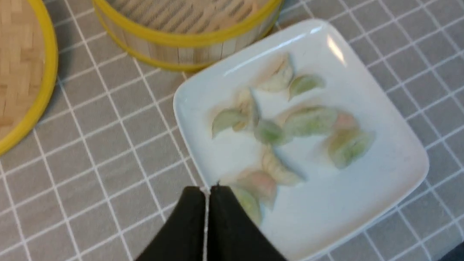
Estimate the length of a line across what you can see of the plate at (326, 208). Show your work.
Physical size: about 23.9 cm
Edge pixels: (233, 54), (362, 229)
Size in the image = sqrt((362 - 233)^2 + (229 - 54)^2) = 217 px
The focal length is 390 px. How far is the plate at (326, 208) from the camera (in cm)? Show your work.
Distance from the camera = focal length * physical size / size in the image = 390 * 23.9 / 217 = 43.0 cm
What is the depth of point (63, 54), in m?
0.49
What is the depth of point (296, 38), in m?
0.49
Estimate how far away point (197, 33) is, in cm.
46.8
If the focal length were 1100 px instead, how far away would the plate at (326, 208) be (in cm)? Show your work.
Distance from the camera = focal length * physical size / size in the image = 1100 * 23.9 / 217 = 121.2 cm
